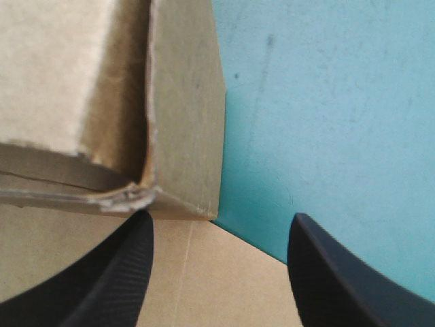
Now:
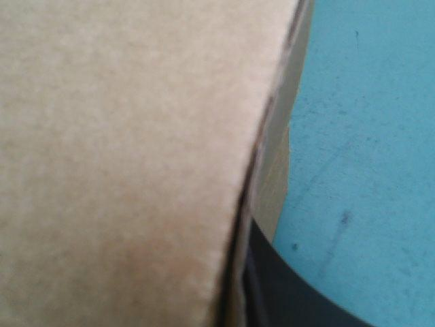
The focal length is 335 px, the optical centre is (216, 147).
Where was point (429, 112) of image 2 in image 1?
out of view
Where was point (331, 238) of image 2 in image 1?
[262, 60]
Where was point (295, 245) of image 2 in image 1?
[236, 75]
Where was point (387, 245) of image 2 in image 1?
[306, 51]
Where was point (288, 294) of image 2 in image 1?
on the gripper
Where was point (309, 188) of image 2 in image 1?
[236, 25]
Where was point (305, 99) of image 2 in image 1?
out of view
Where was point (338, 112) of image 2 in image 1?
out of view
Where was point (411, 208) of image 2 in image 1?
[319, 16]
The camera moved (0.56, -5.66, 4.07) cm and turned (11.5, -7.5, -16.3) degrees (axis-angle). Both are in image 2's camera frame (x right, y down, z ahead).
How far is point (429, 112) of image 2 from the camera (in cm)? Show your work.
Same point in image 1: out of view, so can't triangulate
Estimated depth ≈ 23.3 cm
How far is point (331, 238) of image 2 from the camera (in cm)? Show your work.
Same point in image 1: (262, 60)
Lens distortion: small
With the camera's turn undone = (262, 60) rotated by (-11.5, 7.5, 16.3) degrees = (319, 149)
Shift in y = 149 - 238 = -89 px
Pixels from centre = 149 - 147 = 2 px
Depth = (focal length * move down - pixels from centre * move ahead) / shift = (335 * (-5.66) - 2 * 4.07) / (-89) = (-1896.1 - 8.14) / (-89) = -1904.24 / (-89) = 21.4 cm
